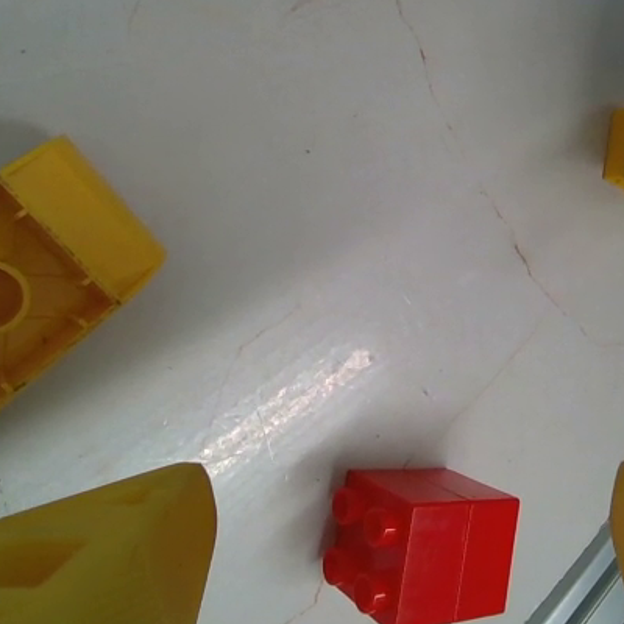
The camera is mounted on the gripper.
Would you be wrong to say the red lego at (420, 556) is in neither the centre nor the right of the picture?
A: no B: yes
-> B
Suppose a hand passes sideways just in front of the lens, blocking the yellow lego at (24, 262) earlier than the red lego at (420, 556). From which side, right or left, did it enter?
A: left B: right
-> A
